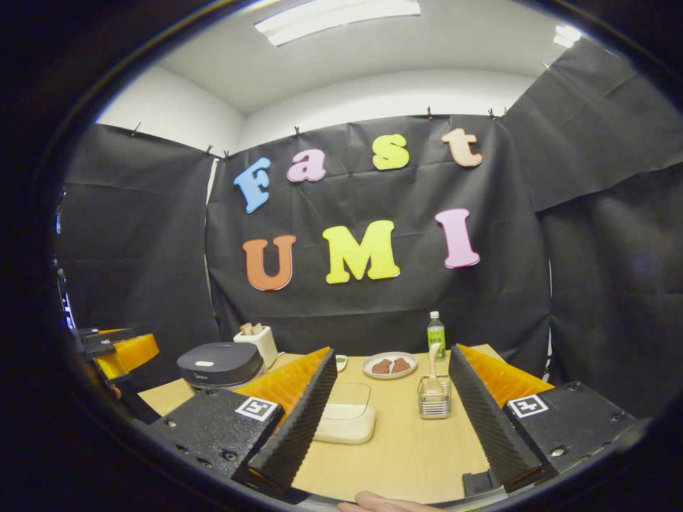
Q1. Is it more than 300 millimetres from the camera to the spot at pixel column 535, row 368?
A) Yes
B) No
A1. A) Yes

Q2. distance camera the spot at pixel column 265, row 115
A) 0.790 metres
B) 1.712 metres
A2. B) 1.712 metres

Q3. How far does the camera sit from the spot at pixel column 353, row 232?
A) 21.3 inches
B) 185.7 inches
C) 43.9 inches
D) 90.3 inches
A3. C) 43.9 inches

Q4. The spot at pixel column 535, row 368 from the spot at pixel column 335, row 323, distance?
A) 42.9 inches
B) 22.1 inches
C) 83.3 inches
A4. A) 42.9 inches

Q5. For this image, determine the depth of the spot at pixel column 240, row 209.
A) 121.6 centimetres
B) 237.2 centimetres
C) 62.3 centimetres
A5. A) 121.6 centimetres

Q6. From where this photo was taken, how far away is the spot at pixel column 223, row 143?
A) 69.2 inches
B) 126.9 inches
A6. A) 69.2 inches

